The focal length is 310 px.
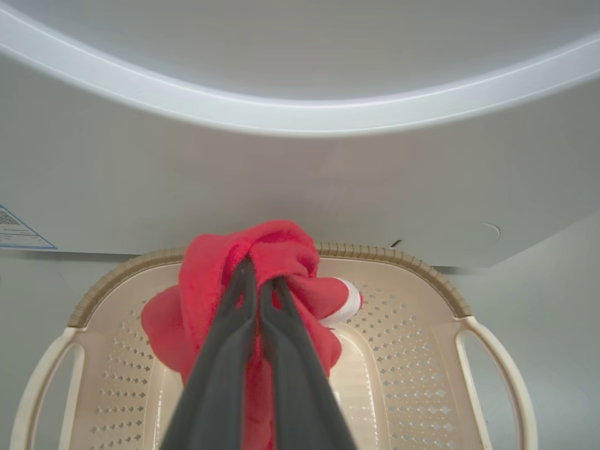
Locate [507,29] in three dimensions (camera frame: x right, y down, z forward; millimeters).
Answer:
(100, -94, 157)

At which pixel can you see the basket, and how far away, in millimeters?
(413, 349), 263 millimeters

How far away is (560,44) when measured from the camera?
0.160 meters

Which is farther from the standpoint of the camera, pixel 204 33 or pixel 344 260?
pixel 344 260

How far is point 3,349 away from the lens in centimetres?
24.9

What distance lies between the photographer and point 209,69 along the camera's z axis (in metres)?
0.157

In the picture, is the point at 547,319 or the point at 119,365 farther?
the point at 547,319

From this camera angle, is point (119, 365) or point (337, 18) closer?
point (337, 18)

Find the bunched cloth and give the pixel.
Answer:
(269, 250)

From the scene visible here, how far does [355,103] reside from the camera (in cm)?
17.7

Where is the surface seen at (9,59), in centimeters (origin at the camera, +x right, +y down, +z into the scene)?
(-14.3, -8.3, 13.2)

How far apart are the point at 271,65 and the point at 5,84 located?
0.142 metres

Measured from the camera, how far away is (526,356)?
35.9 centimetres

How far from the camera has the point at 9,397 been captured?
233 mm

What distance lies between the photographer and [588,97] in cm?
18.1

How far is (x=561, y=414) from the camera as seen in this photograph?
334 mm

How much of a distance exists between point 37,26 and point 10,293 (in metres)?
0.286

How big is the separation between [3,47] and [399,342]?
0.335 meters

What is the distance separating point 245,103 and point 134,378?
0.244 meters
